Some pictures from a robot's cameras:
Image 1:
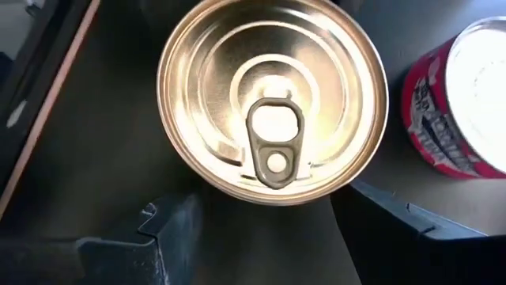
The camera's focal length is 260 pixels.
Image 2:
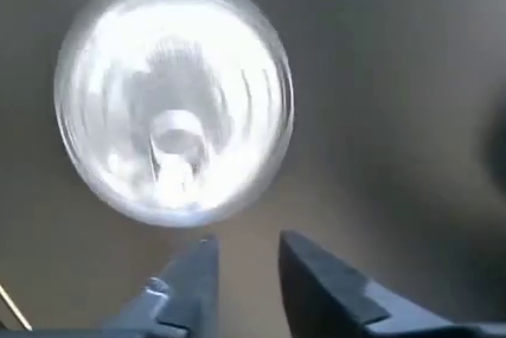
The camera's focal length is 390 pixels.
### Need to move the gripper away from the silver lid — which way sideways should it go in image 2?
Right.

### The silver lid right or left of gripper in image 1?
Right.

